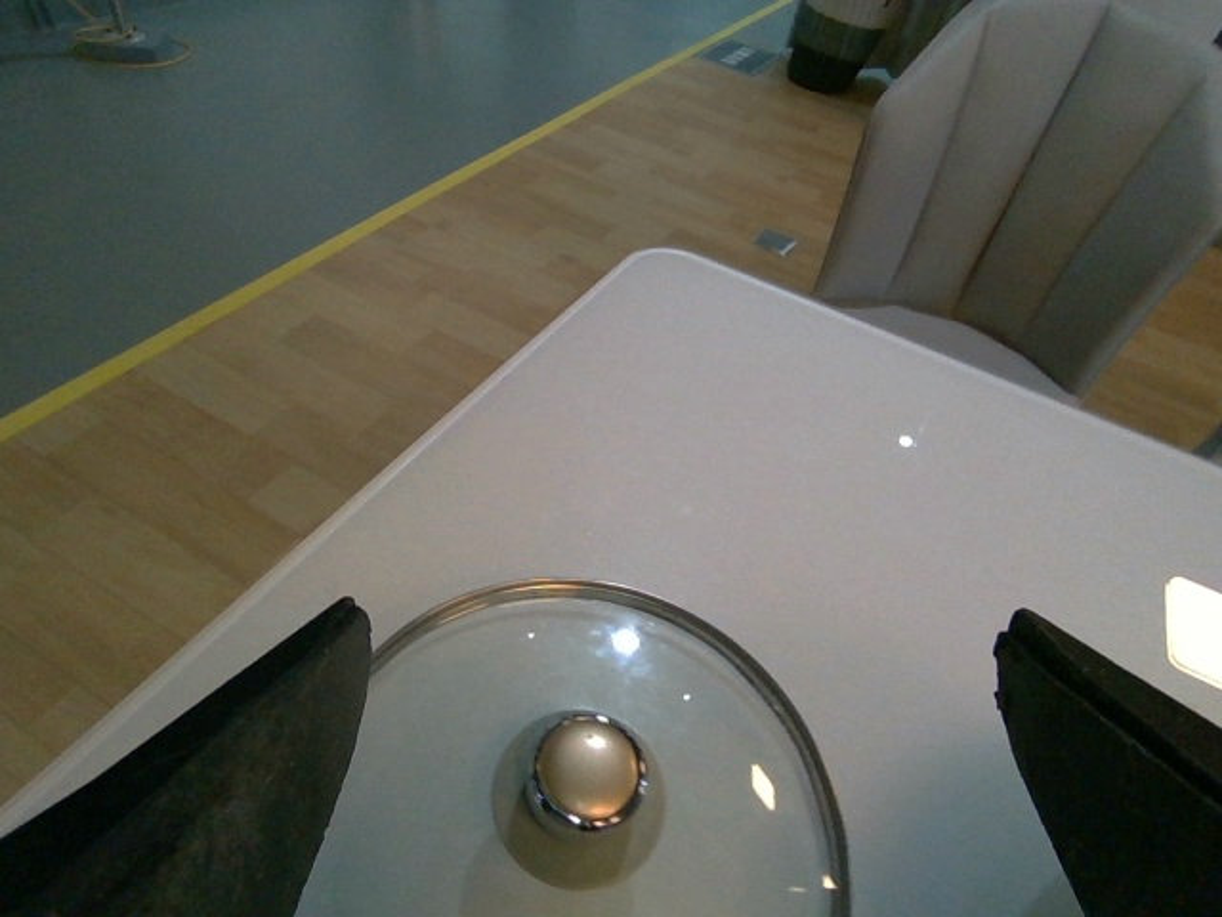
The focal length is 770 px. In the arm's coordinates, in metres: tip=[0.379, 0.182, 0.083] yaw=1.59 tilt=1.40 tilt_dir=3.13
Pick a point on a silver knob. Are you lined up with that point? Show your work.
Silver knob: at (585, 768)
Going straight down, the gripper lands: below the image
Gap right in the image ≈ 0.013 m
Gap up in the image ≈ 0.082 m
Image right, in the arm's axes = (cos(yaw), sin(yaw)) = (cos(1.59), sin(1.59)) = (-0.019, 1.000)
Image up, in the arm's axes = (-sin(yaw), cos(yaw)) = (-1.000, -0.019)
Move = gap right · image right + gap up · image up = 0.013 · (-0.019, 1.000) + 0.082 · (-1.000, -0.019) = (-0.082, 0.011) m
Goal = tip + move = (0.379, 0.182) + (-0.082, 0.011) = (0.297, 0.193) m
Length of the move = √((-0.082)² + 0.011²) = 0.083 m
Lined up (within 0.02 m)? 0.083 ≥ 0.02, so no
